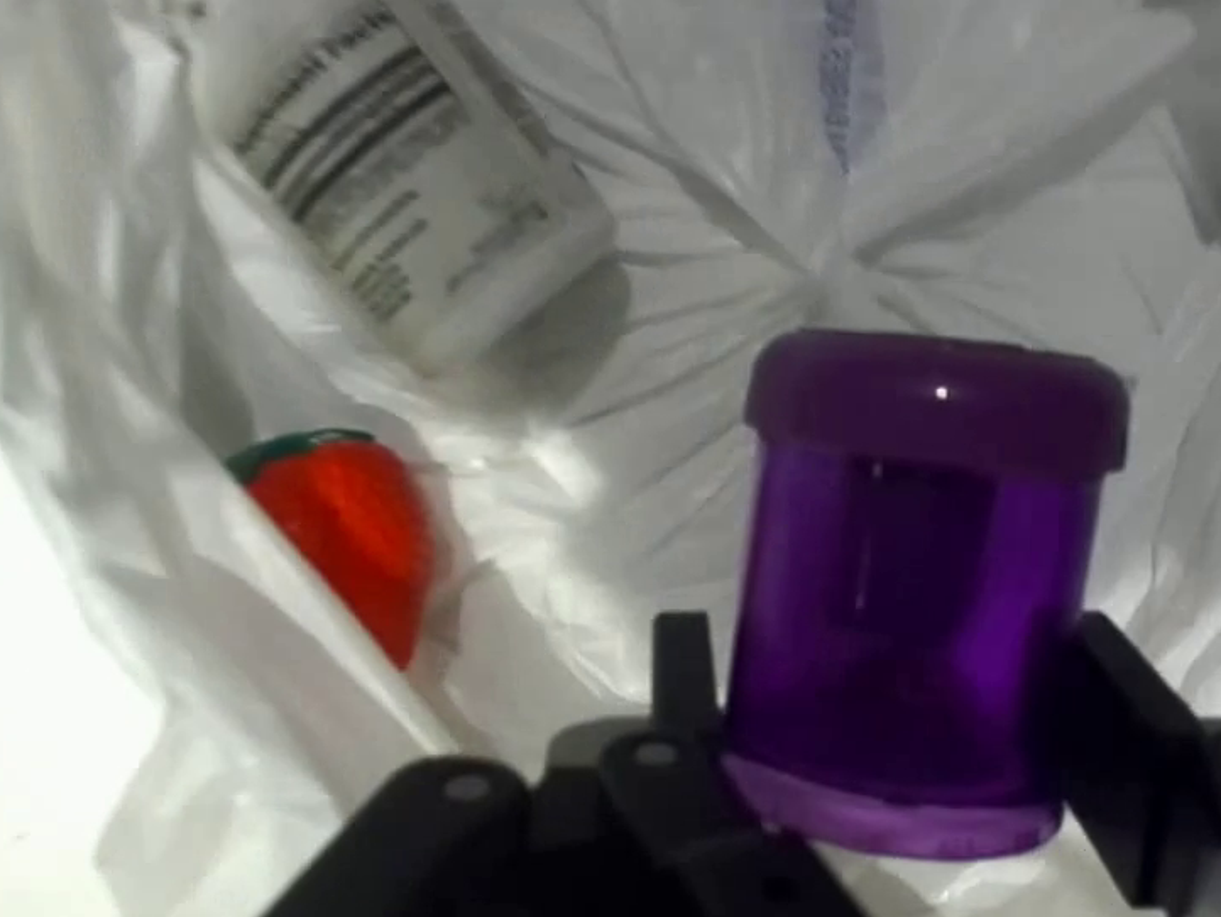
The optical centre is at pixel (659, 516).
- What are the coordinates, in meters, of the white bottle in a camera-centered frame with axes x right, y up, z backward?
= [-0.040, 0.055, -0.197]
